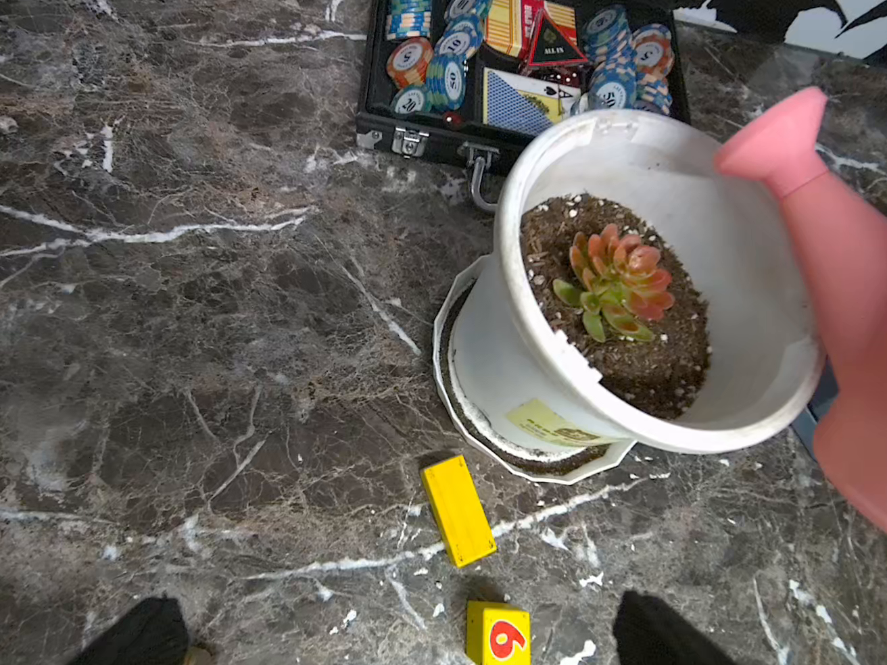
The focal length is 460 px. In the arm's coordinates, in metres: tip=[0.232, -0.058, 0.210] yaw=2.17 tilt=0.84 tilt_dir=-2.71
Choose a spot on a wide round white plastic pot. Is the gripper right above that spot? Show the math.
Wide round white plastic pot: pixel (628, 157)
Where the gripper would land: (340, 565)
Error right in the picture ≈ 0.143 m
Error up in the picture ≈ 0.199 m
Picture right, in the arm's axes = (cos(yaw), sin(yaw)) = (cos(2.17), sin(2.17)) = (-0.564, 0.826)
Picture up, in the arm's axes = (-sin(yaw), cos(yaw)) = (-0.826, -0.564)
Move = error right · picture right + error up · picture up = 0.143 · (-0.564, 0.826) + 0.199 · (-0.826, -0.564) = (-0.245, 0.006) m
Target = tip + move = (0.232, -0.058) + (-0.245, 0.006) = (-0.013, -0.052) m
Distance to move = √((-0.245)² + 0.006²) = 0.245 m
Lined up (within 0.02 m)? 0.245 ≥ 0.02, so no
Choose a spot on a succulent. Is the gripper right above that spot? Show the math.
Succulent: pixel (614, 264)
Where the gripper would land: (340, 565)
Error right in the picture ≈ 0.131 m
Error up in the picture ≈ 0.140 m
Picture right, in the arm's axes = (cos(yaw), sin(yaw)) = (cos(2.17), sin(2.17)) = (-0.564, 0.826)
Picture up, in the arm's axes = (-sin(yaw), cos(yaw)) = (-0.826, -0.564)
Move = error right · picture right + error up · picture up = 0.131 · (-0.564, 0.826) + 0.140 · (-0.826, -0.564) = (-0.190, 0.029) m
Target = tip + move = (0.232, -0.058) + (-0.190, 0.029) = (0.042, -0.029) m
Distance to move = √((-0.190)² + 0.029²) = 0.192 m
Lined up (within 0.02 m)? 0.192 ≥ 0.02, so no
